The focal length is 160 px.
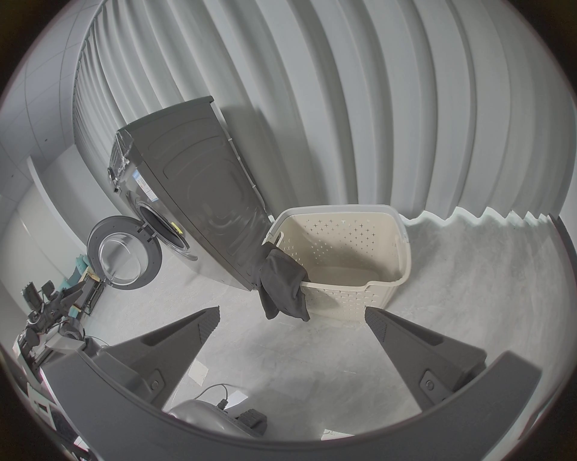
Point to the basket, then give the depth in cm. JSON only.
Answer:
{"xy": [385, 240], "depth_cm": 45.9}

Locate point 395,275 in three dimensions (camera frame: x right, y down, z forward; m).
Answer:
(0.270, 0.116, 0.342)

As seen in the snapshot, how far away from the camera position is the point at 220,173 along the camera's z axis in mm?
570

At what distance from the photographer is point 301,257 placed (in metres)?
0.660

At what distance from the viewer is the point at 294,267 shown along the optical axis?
38.1cm

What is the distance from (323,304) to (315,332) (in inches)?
7.20

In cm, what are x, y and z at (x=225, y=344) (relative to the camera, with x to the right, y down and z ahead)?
(-29.3, 52.9, 59.0)

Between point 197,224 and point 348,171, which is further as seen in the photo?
point 348,171

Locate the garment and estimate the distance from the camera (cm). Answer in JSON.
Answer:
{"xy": [282, 285], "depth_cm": 34.6}

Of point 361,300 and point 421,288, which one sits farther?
point 421,288

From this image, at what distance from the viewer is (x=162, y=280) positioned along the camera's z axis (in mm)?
1094

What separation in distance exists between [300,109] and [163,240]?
1.008m

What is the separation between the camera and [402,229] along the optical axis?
33.6cm

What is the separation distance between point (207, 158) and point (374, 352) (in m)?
0.913

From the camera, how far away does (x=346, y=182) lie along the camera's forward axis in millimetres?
730

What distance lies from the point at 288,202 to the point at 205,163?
1.811ft

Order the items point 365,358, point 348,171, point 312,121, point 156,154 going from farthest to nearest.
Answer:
point 348,171, point 312,121, point 365,358, point 156,154

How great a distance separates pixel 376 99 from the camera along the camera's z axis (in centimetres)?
42.7

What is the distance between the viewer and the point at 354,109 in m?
0.503
